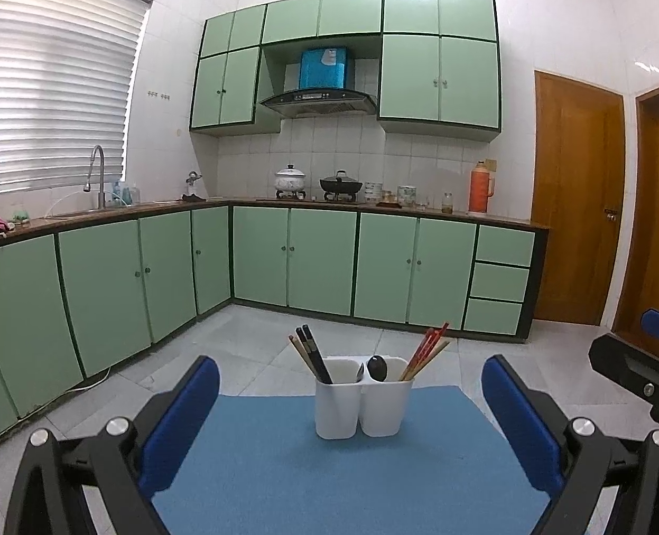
<question>How far is the black spoon near <377, 368> from me, looking through this camera? No need to be exact. Say it as you would aloud.</question>
<answer>fifty-one centimetres</answer>
<question>whats closer to the camera the blue mat near <349, 495> or the sink tap near <101, 195></question>
<answer>the blue mat</answer>
<question>Quick sanity check: the orange flask near <481, 187> more than 100 centimetres out from the camera?</question>
<answer>yes</answer>
<question>Of the white two-compartment utensil holder near <363, 410> and the point at <200, 38>, which sits deeper in the scene?</question>
<answer>the point at <200, 38></answer>
<question>What's the depth of the point at <629, 274> in this frame? No need to be exact. Say it as you would aloud.</question>
<answer>one hundred seventy-seven centimetres</answer>
<question>please estimate depth for the point at <383, 302>
No need to be exact. Say it as you would aloud.</question>
<answer>two hundred seven centimetres</answer>
<question>What depth does the camera see the point at <269, 466> at? No need to be exact. Say it as you would aloud.</question>
<answer>forty-one centimetres</answer>
